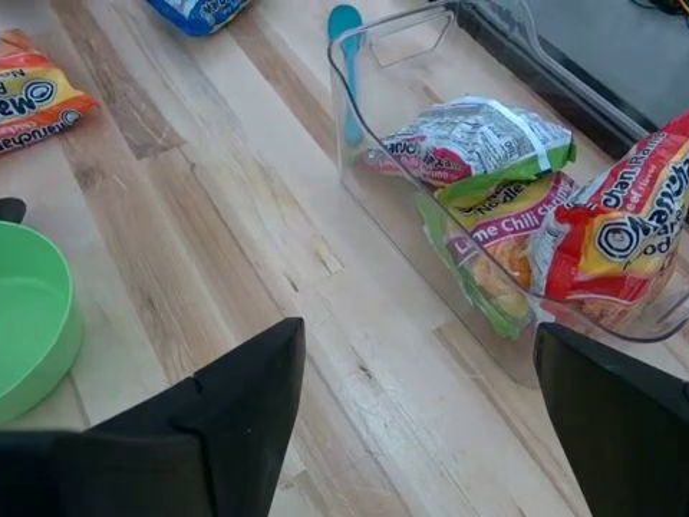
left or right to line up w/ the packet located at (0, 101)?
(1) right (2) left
(2)
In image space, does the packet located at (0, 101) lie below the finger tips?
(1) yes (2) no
(2)
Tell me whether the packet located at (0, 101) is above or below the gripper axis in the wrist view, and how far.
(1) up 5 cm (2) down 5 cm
(1)
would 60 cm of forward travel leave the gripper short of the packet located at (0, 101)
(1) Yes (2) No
(2)
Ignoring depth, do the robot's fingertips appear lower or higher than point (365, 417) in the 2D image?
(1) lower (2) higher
(2)
